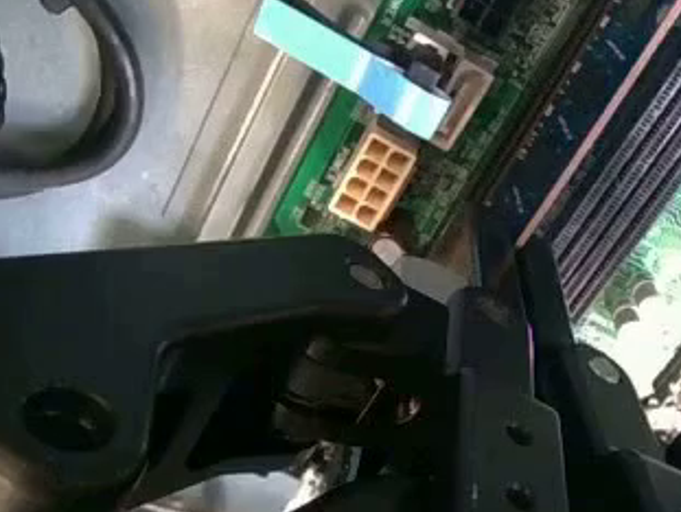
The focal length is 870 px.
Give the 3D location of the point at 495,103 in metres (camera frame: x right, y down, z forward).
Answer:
(0.030, -0.029, 0.164)

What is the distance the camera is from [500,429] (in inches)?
3.50

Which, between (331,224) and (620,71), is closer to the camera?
(620,71)

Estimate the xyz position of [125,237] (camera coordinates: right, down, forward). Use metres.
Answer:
(-0.048, -0.004, 0.207)

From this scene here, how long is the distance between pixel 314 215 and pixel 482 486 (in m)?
0.109

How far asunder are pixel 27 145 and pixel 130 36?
0.035 metres

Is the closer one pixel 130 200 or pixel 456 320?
pixel 456 320

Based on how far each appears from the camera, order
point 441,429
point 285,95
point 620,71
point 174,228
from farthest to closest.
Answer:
point 174,228 > point 285,95 > point 620,71 > point 441,429

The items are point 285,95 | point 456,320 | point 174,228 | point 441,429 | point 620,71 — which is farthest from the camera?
point 174,228

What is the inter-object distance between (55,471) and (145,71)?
0.134 m

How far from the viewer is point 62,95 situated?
0.193 meters

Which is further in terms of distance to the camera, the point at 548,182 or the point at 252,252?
the point at 548,182

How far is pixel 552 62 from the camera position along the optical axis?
6.26 inches

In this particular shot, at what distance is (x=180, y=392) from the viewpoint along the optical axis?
9.3 cm

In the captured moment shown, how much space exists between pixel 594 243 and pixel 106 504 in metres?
0.128

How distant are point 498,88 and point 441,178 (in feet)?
0.068

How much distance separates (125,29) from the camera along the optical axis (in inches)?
7.25

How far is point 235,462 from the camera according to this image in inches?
4.05

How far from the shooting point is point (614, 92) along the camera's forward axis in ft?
0.515

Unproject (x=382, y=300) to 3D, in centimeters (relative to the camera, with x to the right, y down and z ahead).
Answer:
(0.5, 0.6, 11.0)

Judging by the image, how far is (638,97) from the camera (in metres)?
0.157

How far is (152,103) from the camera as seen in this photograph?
0.628 feet
